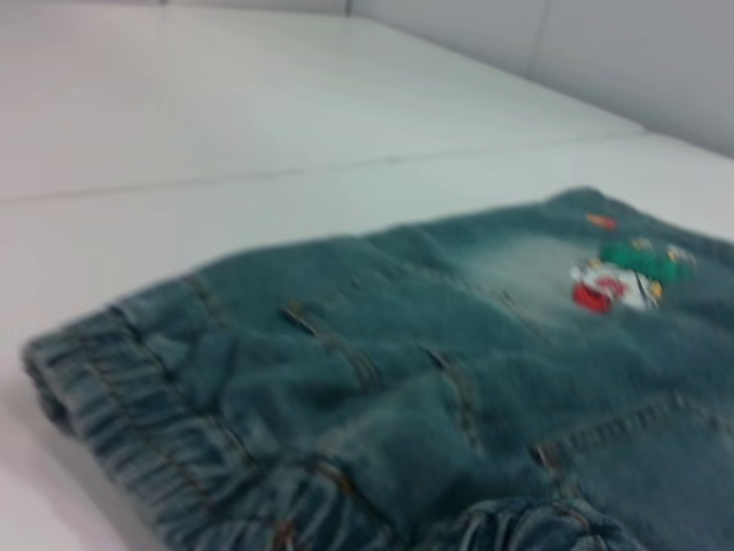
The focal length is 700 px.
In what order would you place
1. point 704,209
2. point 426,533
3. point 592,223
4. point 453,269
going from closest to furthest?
point 426,533 < point 453,269 < point 592,223 < point 704,209

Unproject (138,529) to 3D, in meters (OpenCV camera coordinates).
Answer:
(-0.077, 0.087, 0.245)

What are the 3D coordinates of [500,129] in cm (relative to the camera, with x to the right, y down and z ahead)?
(16.0, -17.0, 79.4)

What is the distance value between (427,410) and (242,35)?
80.8 cm

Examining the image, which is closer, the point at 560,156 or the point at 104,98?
the point at 104,98

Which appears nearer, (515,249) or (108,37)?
(515,249)

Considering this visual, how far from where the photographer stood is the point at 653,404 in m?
0.338

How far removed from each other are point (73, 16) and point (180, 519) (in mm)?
810

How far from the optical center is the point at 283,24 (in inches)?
43.27

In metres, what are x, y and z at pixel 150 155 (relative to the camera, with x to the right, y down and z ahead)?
(-0.156, -0.093, 0.526)

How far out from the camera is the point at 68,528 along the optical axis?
24.0 centimetres

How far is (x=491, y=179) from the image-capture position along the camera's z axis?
2.076 feet

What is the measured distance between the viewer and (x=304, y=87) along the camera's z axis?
30.94 inches

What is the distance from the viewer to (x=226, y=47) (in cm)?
88.7

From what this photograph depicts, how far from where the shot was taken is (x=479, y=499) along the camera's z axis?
0.849 feet

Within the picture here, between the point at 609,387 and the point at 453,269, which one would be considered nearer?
the point at 609,387

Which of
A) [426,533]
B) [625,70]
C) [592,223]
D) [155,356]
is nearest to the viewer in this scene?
[426,533]

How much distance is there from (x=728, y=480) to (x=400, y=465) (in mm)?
155

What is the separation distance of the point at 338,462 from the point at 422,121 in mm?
565

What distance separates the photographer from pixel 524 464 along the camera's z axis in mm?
287

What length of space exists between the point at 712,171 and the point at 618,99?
242 millimetres

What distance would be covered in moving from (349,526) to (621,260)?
34.9 cm

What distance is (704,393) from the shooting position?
13.98 inches
